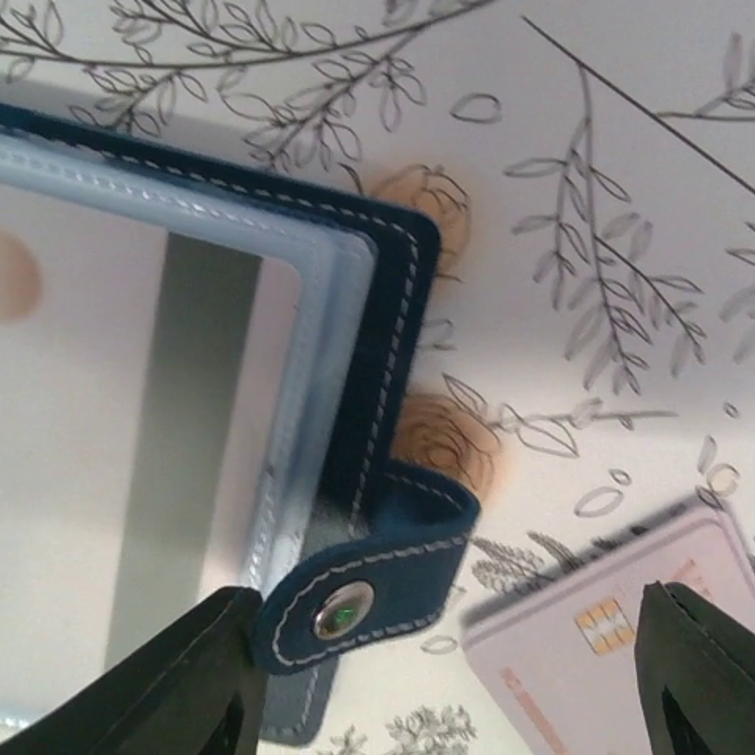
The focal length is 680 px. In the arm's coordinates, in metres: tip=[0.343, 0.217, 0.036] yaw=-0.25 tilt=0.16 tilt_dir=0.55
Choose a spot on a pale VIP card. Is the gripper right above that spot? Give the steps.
Pale VIP card: pixel (548, 651)
Going straight down, the gripper lands at: (450, 560)
Offset right in the picture ≈ 0.019 m
Offset up in the picture ≈ -0.029 m
Picture right, in the arm's axes = (cos(yaw), sin(yaw)) = (cos(-0.25), sin(-0.25)) = (0.969, -0.247)
Picture up, in the arm's axes = (-sin(yaw), cos(yaw)) = (0.247, 0.969)
Move = offset right * picture right + offset up * picture up = 0.019 * (0.969, -0.247) + (-0.029) * (0.247, 0.969) = (0.011, -0.033) m
Target = tip + move = (0.343, 0.217) + (0.011, -0.033) = (0.354, 0.184) m
Length of the move = sqrt(0.011^2 + (-0.033)^2) = 0.035 m
Lined up (within 0.02 m)? 0.035 >= 0.02, so no
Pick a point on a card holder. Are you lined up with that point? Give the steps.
Card holder: pixel (98, 318)
Going straight down, the gripper lands at: (450, 560)
Offset right in the picture ≈ -0.053 m
Offset up in the picture ≈ 0.041 m
Picture right, in the arm's axes = (cos(yaw), sin(yaw)) = (cos(-0.25), sin(-0.25)) = (0.969, -0.247)
Picture up, in the arm's axes = (-sin(yaw), cos(yaw)) = (0.247, 0.969)
Move = offset right * picture right + offset up * picture up = -0.053 * (0.969, -0.247) + 0.041 * (0.247, 0.969) = (-0.041, 0.053) m
Target = tip + move = (0.343, 0.217) + (-0.041, 0.053) = (0.302, 0.270) m
Length of the move = sqrt((-0.041)^2 + 0.053^2) = 0.067 m
Lined up (within 0.02 m)? 0.067 >= 0.02, so no
